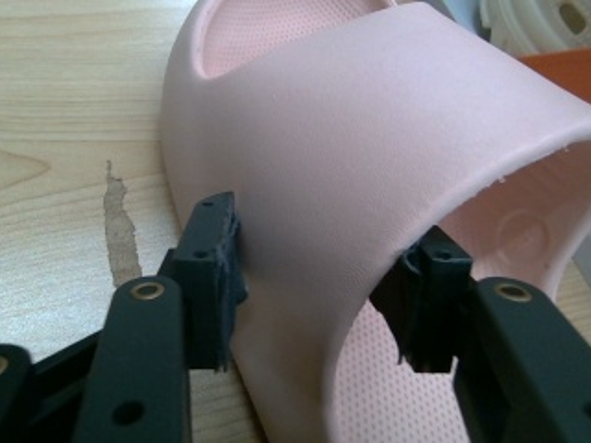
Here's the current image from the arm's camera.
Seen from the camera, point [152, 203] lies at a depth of 13.5 cm.
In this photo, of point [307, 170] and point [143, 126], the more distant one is point [143, 126].
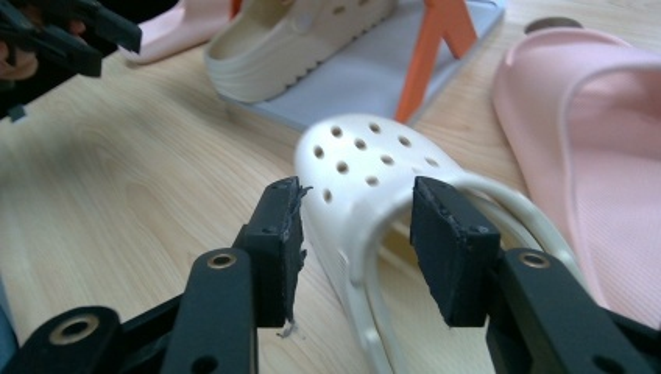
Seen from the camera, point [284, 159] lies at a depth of 30.5 cm.
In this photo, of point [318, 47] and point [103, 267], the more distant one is point [318, 47].
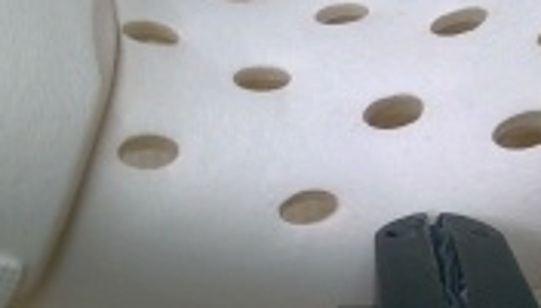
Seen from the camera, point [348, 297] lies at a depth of 10.7 cm.
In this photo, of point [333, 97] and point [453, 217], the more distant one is point [333, 97].
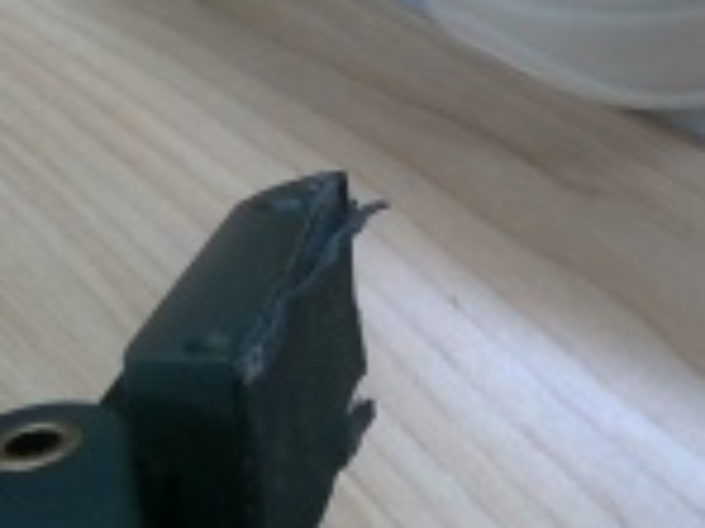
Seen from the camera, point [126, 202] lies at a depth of 23.7 cm.
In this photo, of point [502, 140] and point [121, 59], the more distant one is point [121, 59].
